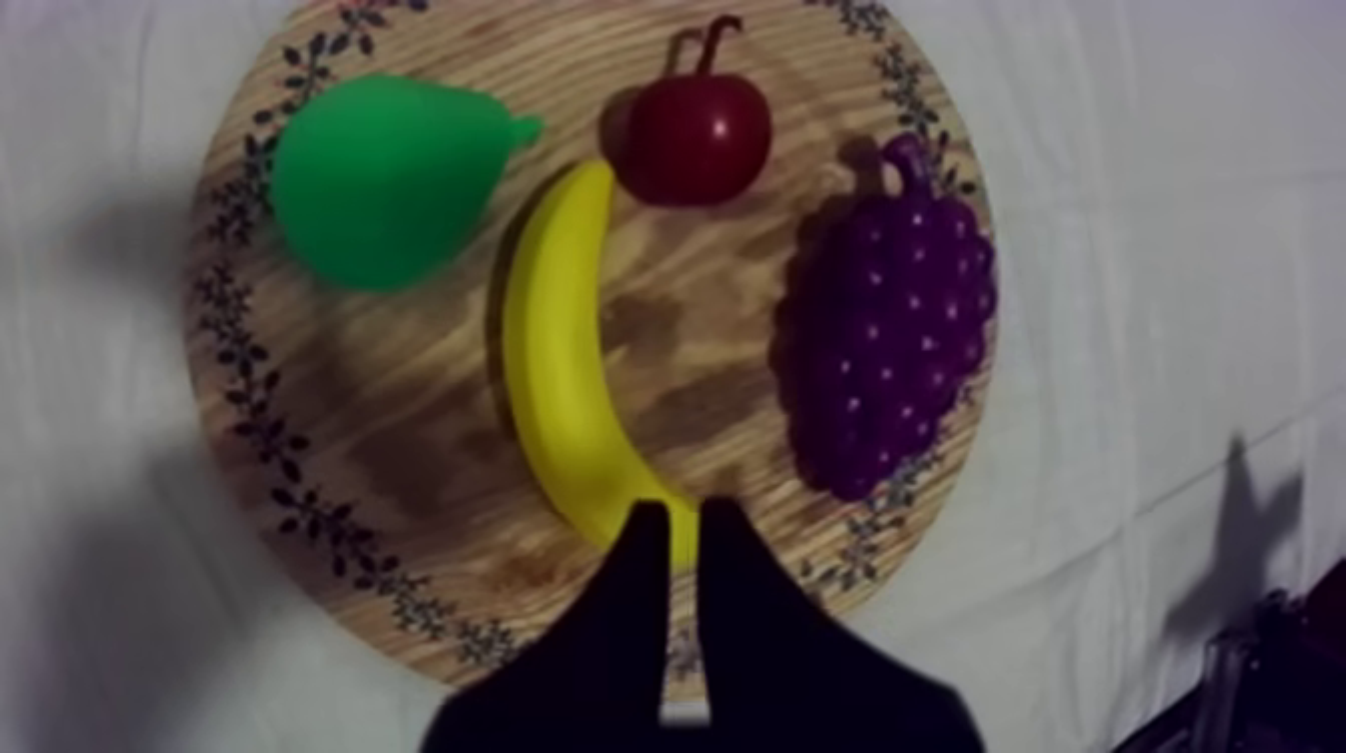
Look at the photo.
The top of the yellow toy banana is 4.2 centimetres above the tabletop.
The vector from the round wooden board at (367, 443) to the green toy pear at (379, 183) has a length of 10.2 centimetres.
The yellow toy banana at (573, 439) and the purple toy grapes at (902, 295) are 12.3 centimetres apart.
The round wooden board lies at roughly 26.3 centimetres from the camera.
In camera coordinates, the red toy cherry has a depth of 23.9 centimetres.
